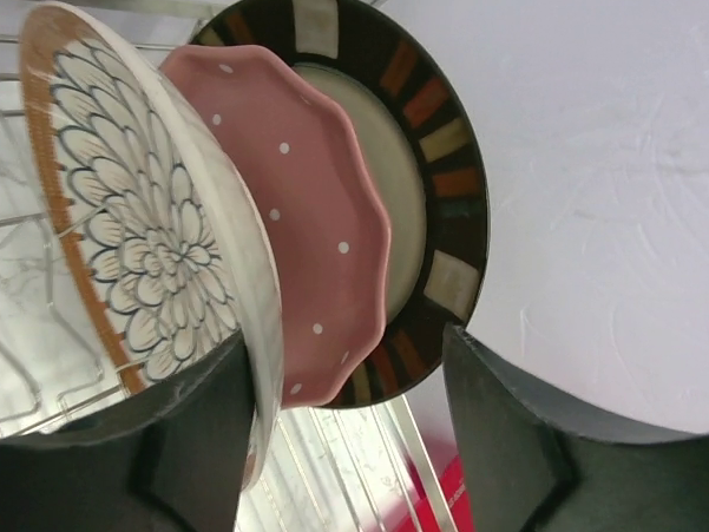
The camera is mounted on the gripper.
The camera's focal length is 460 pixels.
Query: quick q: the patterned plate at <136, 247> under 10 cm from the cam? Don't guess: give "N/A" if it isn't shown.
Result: No
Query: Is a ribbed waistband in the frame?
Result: No
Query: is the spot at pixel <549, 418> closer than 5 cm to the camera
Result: No
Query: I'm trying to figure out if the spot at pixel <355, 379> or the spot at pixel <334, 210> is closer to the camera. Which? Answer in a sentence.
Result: Between the spot at pixel <355, 379> and the spot at pixel <334, 210>, the lens is nearest to the spot at pixel <334, 210>.
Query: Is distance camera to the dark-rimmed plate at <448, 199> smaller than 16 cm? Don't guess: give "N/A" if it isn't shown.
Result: No
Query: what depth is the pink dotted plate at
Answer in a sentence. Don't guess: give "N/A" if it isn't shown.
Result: Seen from the camera, the pink dotted plate lies at a depth of 22.7 cm.
